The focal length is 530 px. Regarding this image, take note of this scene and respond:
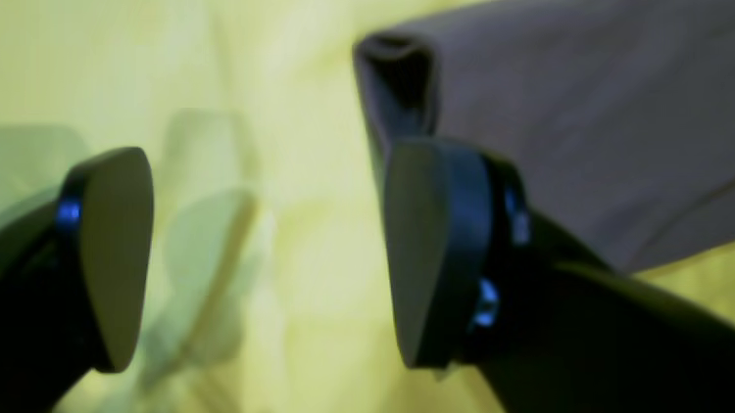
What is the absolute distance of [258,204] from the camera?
187mm

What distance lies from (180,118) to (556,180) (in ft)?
0.601

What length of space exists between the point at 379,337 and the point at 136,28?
143 millimetres

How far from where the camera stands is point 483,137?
24.6cm

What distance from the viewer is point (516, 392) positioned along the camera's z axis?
8.7cm

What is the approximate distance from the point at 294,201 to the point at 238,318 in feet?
0.154

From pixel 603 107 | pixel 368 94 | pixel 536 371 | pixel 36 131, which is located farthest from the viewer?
pixel 603 107

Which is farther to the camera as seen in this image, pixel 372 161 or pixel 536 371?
pixel 372 161

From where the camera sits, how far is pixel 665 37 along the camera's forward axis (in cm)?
31.1

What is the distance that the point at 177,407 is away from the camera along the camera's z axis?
6.67 inches

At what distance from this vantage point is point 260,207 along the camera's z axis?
0.187m

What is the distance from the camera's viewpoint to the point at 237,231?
0.598ft

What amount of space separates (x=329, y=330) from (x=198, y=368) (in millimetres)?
51

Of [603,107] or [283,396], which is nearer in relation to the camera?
[283,396]

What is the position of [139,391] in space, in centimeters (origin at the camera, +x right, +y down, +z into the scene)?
(-7.4, 6.0, 16.3)

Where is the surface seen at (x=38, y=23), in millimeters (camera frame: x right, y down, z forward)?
(-100, -56, 149)

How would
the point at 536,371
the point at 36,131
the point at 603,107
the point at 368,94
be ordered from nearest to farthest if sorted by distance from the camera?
1. the point at 536,371
2. the point at 36,131
3. the point at 368,94
4. the point at 603,107

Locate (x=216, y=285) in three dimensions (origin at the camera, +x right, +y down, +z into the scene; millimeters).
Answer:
(-52, 27, 177)

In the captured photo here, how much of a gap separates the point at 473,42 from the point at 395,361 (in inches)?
5.40

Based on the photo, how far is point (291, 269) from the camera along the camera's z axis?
0.635 ft

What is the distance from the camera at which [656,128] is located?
0.310 m

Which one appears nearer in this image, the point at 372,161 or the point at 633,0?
the point at 372,161

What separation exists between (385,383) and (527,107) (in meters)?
0.142
